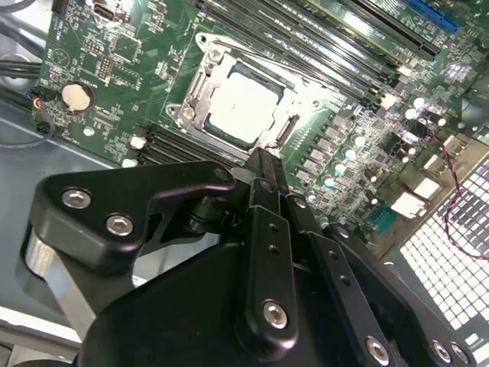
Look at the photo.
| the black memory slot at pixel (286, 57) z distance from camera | 22 centimetres |
